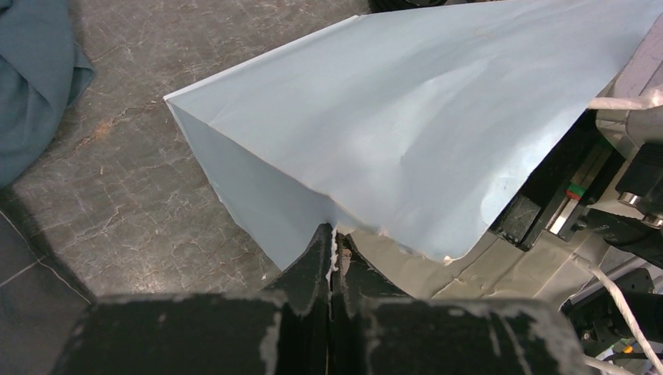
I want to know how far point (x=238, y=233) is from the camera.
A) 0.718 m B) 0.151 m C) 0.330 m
C) 0.330 m
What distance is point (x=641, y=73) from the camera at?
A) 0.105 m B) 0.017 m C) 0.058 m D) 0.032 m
A) 0.105 m
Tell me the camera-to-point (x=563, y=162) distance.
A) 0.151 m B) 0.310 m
A) 0.151 m
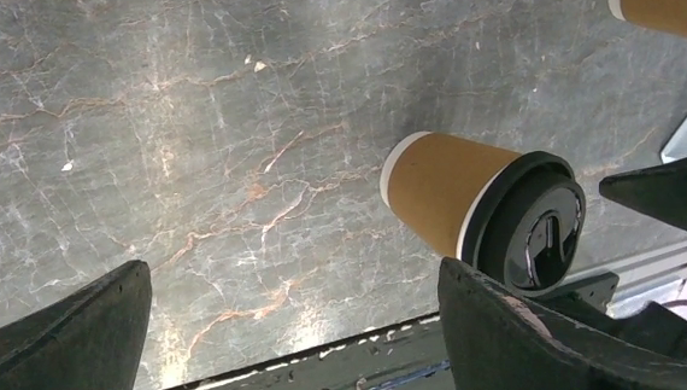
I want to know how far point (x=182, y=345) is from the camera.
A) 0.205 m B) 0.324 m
B) 0.324 m
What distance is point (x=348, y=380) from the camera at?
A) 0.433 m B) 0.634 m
A) 0.433 m
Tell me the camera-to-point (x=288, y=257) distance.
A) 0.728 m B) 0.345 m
B) 0.345 m
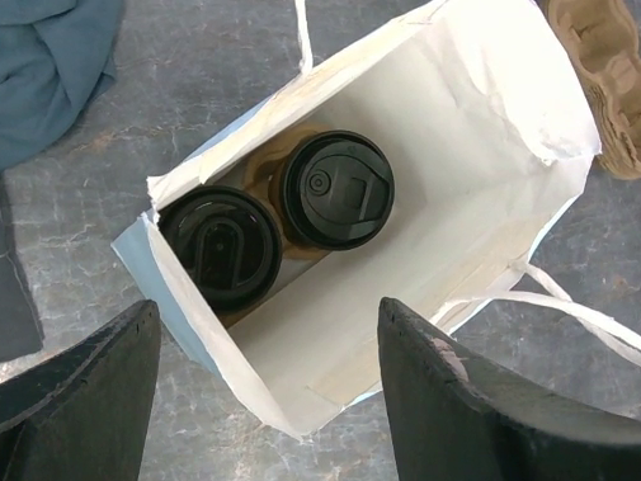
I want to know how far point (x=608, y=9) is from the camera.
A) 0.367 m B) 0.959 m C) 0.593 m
C) 0.593 m
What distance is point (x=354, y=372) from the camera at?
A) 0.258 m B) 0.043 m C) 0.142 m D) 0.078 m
A) 0.258 m
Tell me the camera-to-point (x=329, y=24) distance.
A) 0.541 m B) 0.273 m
A) 0.541 m
